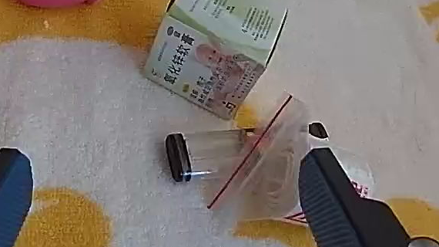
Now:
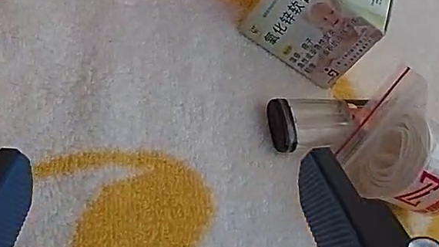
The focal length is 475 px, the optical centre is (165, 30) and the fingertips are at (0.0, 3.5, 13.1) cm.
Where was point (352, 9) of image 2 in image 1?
[232, 47]
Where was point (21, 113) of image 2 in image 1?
out of view
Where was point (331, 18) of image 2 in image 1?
[215, 57]
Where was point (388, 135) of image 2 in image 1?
[276, 159]
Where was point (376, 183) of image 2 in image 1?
[269, 205]
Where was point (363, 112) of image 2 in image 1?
[253, 140]
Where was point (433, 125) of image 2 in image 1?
[342, 145]
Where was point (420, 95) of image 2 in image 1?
[302, 120]
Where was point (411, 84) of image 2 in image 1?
[294, 111]
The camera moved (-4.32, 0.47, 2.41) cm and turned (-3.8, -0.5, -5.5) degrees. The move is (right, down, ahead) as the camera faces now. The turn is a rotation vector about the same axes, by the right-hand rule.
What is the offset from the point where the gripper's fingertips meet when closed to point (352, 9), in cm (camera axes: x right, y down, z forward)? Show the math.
Match in image 1: (232, 47)
Lens distortion: too large to triangulate
Depth ~ 17.5 cm
Right of the camera ~ 7.3 cm
Down from the camera ~ -0.8 cm
From the fingertips = (right, down, depth) - fingertips = (7.3, -0.8, 17.5) - (0.0, 3.5, 13.1) = (7.3, -4.3, 4.4) cm
Between the fingers? no
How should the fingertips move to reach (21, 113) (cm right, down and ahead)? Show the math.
Match in image 1: out of view, so can't triangulate
Depth ~ 15.5 cm
Right of the camera ~ -4.9 cm
Down from the camera ~ 2.8 cm
From the fingertips = (right, down, depth) - fingertips = (-4.9, 2.8, 15.5) - (0.0, 3.5, 13.1) = (-4.9, -0.7, 2.4) cm
Between the fingers? no
